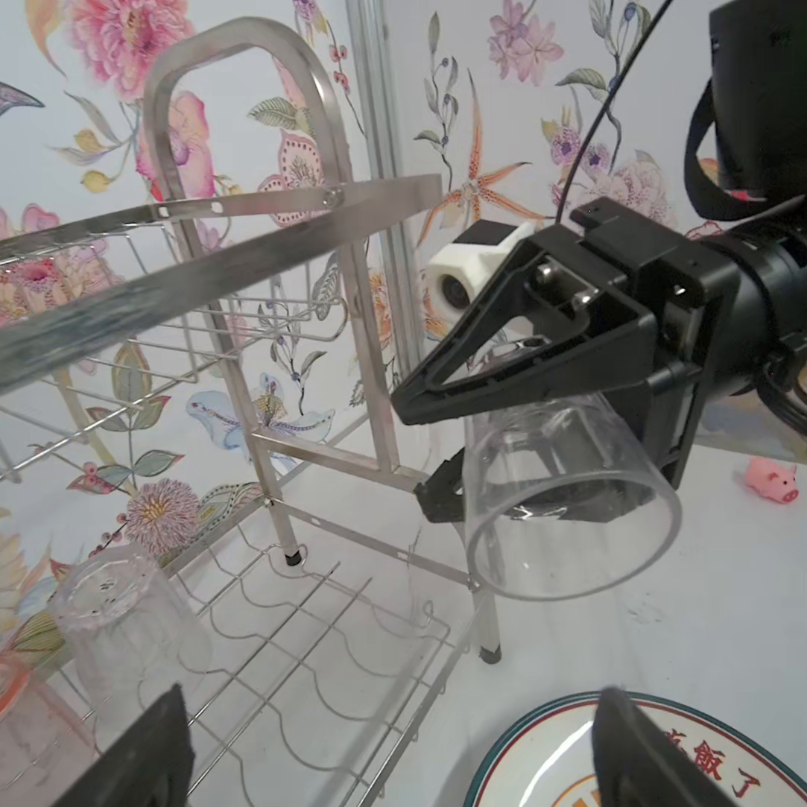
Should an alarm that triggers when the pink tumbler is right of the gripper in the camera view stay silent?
yes
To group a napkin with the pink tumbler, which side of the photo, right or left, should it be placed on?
left
